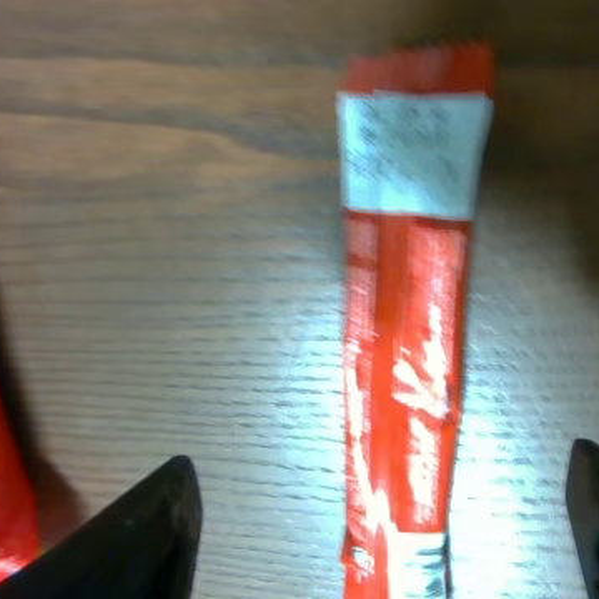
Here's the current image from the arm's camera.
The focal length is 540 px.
hand lateral shift for the red snack pouch @ (413, 100): 0.009 metres right.
sensor-to-red snack pouch @ (413, 100) distance: 0.108 metres.
Vertical gripper aim correction toward the red snack pouch @ (413, 100) (wrist cam): Up.
